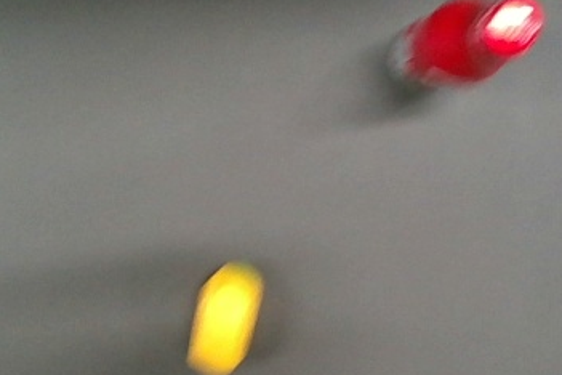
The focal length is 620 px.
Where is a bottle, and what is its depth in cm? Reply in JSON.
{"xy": [460, 42], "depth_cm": 31.8}
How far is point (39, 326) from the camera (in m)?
0.462
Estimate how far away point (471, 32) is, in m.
0.308
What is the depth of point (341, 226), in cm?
46.6
